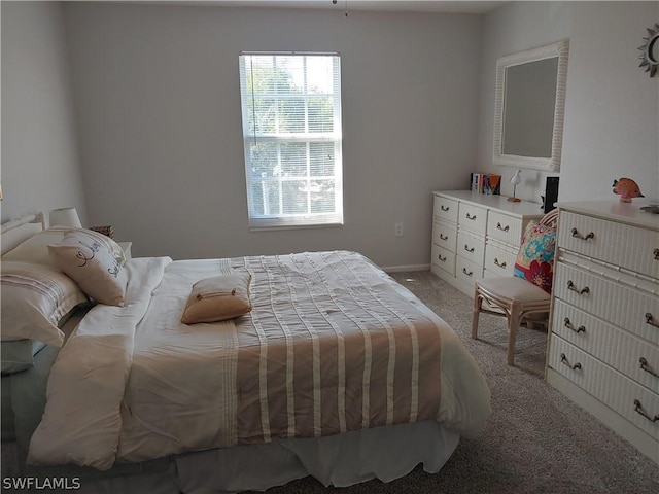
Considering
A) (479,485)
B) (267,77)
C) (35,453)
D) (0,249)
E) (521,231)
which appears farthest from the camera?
(267,77)

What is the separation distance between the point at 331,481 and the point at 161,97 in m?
3.35

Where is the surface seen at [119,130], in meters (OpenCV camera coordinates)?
(-1.74, -0.97, 4.05)

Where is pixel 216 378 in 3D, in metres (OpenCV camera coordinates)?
(-0.40, 0.47, 1.73)

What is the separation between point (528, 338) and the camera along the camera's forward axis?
3223 mm

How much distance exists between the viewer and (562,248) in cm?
243

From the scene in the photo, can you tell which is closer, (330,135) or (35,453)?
(35,453)

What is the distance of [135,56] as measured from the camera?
3.95 m

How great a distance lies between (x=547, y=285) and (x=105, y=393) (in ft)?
7.93

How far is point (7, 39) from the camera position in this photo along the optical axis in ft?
9.18

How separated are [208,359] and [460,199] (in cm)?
295

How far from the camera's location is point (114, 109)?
4008 millimetres

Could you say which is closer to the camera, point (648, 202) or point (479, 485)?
point (479, 485)

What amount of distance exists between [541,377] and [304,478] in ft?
4.92

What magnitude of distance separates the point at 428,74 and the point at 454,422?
3.43 m

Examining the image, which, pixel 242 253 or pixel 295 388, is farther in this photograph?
pixel 242 253

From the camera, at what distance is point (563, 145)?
3.06 metres

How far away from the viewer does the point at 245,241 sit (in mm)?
4441

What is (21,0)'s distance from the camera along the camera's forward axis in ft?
9.93

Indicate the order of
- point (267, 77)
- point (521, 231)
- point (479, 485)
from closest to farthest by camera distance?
point (479, 485)
point (521, 231)
point (267, 77)

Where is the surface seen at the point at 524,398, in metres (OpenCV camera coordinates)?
(1.00, 0.78, 2.50)

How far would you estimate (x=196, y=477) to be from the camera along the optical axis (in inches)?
71.8

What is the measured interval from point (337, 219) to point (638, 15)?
8.97ft
